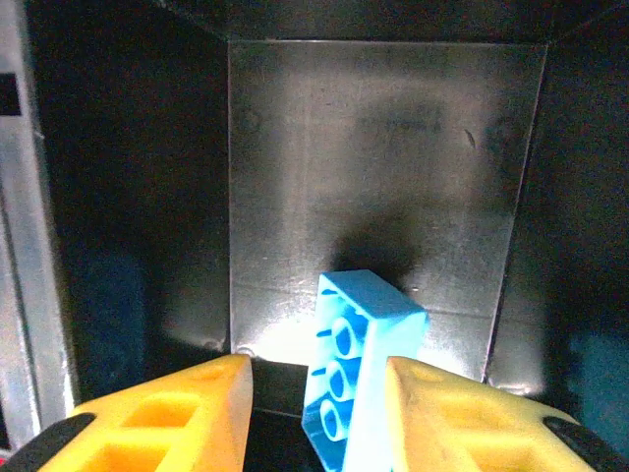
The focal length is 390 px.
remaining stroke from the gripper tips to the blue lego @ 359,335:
19mm
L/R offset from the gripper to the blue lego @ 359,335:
12mm right
